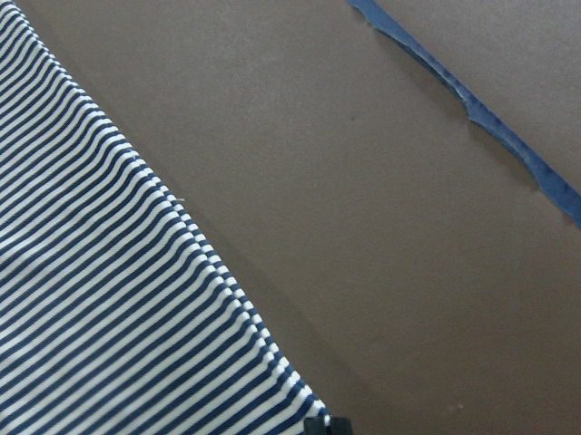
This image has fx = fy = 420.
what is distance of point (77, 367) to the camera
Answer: About 7.0 inches
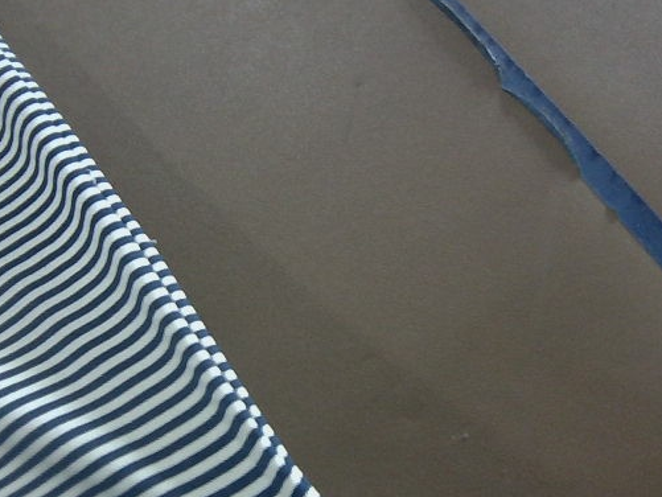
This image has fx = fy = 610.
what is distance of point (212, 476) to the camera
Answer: About 6.5 inches
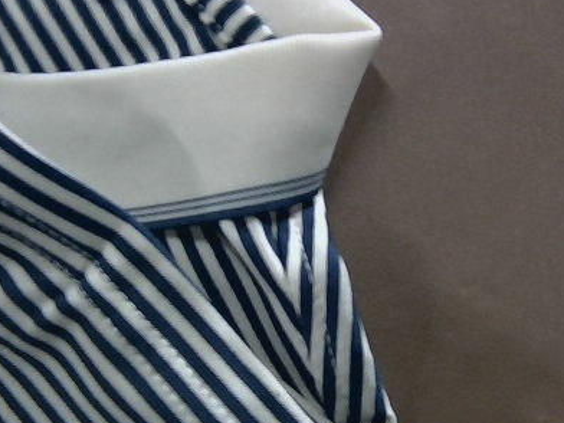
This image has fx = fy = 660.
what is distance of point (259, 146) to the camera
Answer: About 6.3 inches
